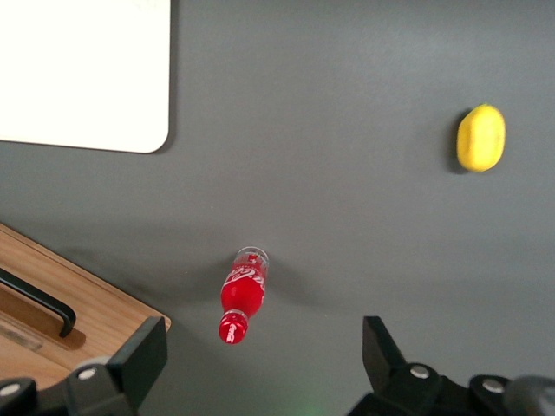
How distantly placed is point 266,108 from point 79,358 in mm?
397

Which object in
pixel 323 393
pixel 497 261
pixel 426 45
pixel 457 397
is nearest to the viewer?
pixel 457 397

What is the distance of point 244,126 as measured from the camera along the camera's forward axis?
0.459m

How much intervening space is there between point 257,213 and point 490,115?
0.330 metres

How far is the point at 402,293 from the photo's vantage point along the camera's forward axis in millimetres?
519

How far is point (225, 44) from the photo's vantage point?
17.08 inches

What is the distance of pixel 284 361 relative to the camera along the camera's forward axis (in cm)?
54.7

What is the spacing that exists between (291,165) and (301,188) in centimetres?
3.5

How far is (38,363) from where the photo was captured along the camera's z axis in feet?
1.342

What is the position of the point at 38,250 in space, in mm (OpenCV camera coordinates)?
(-354, 61, 482)

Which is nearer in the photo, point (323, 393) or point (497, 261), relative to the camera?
point (497, 261)

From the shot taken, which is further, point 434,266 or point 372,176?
point 434,266

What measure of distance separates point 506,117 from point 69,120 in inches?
23.68

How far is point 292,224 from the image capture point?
0.492 m

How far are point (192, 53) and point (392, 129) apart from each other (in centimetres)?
28.8

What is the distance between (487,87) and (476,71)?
2.7 centimetres

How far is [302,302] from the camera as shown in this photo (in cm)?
52.2

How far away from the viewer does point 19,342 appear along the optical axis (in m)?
0.400

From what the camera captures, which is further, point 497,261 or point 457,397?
point 497,261

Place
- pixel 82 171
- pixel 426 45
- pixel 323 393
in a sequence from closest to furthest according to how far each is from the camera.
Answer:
pixel 426 45 < pixel 82 171 < pixel 323 393

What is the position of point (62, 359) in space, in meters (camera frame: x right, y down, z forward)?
(-0.273, 0.189, 0.413)

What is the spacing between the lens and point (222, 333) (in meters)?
0.329

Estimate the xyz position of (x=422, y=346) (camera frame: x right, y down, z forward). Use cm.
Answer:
(23.0, 22.5, 54.1)
